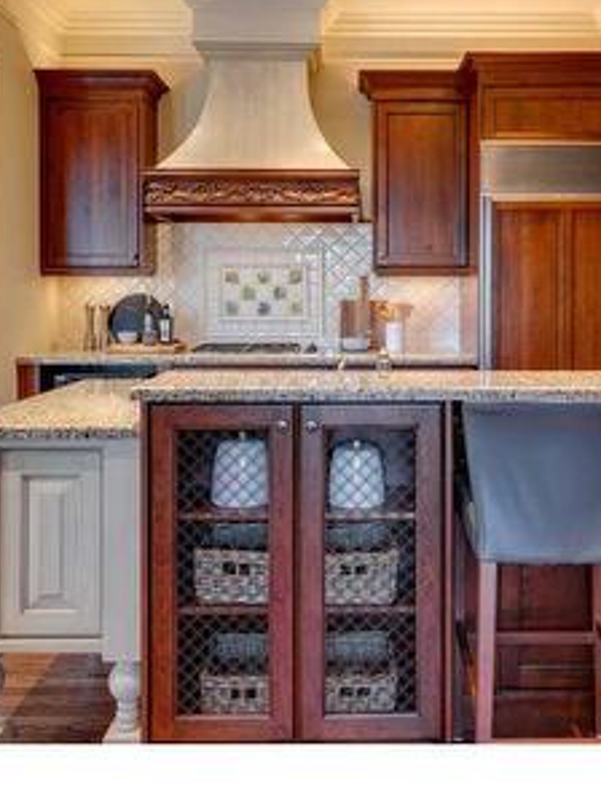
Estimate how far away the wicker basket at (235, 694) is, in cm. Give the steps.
Edges: (200, 694), (269, 695)
Real size ≈ 18.2 cm
Apparent size = √((269 - 200)² + (695 - 694)²) = 69 px
Focal length ≈ 800 px
Depth = focal length · real size / apparent size = 800 · 18.2 / 69 = 211.0 cm
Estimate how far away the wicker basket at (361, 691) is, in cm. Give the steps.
Edges: (324, 690), (398, 689)
Real size ≈ 19.4 cm
Apparent size = √((398 - 324)² + (690 - 689)²) = 74 px
Depth = focal length · real size / apparent size = 800 · 19.4 / 74 = 209.7 cm
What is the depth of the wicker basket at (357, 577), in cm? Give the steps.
Edges: (324, 579), (398, 579)
Real size ≈ 19.6 cm
Apparent size = 398 - 324 = 74 px
Depth = focal length · real size / apparent size = 800 · 19.6 / 74 = 211.9 cm
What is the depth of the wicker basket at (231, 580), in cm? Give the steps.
Edges: (192, 576), (270, 576)
Real size ≈ 20.4 cm
Apparent size = 270 - 192 = 78 px
Depth = focal length · real size / apparent size = 800 · 20.4 / 78 = 209.2 cm
